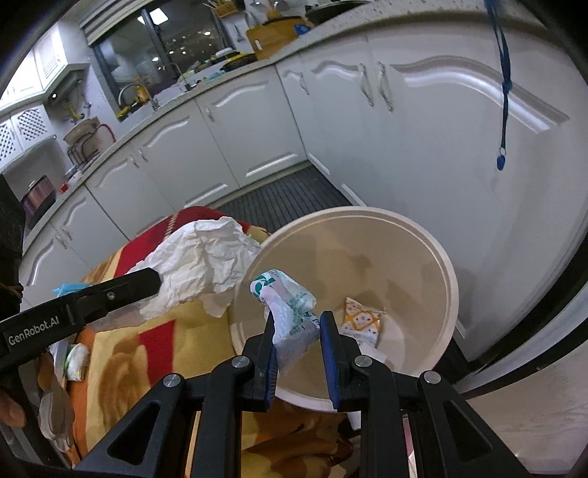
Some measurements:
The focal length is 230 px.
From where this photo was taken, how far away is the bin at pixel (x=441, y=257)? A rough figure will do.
22 centimetres
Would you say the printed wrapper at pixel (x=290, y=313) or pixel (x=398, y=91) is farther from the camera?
pixel (x=398, y=91)
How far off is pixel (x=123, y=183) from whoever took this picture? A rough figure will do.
106 centimetres
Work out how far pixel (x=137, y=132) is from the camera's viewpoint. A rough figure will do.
88 centimetres
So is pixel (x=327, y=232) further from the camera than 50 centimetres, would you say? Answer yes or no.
no
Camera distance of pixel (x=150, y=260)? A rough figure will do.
14 centimetres
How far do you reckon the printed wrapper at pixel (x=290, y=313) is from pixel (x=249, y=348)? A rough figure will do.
3 centimetres
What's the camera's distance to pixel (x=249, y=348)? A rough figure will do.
9 centimetres
